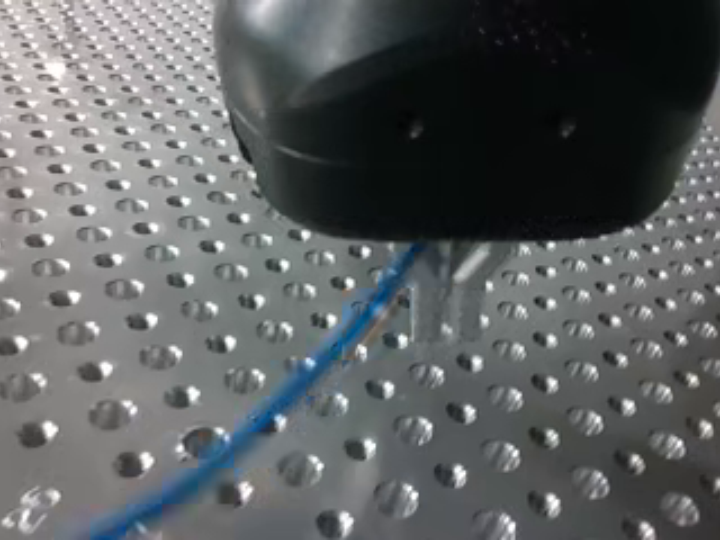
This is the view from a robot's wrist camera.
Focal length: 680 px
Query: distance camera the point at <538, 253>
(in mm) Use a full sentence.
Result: Looking through the camera, the point at <538, 253> is about 236 millimeters away.
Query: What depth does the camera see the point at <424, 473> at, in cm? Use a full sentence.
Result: In this image, the depth of the point at <424, 473> is roughly 14.1 centimeters.
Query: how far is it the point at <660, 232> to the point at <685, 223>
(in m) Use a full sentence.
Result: A string stretched from the point at <660, 232> to the point at <685, 223> would measure 0.021 meters.
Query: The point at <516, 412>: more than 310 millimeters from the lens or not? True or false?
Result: false
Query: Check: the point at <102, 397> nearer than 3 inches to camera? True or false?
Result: false
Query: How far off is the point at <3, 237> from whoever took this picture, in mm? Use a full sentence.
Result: Relative to the camera, the point at <3, 237> sits at a depth of 188 millimeters.
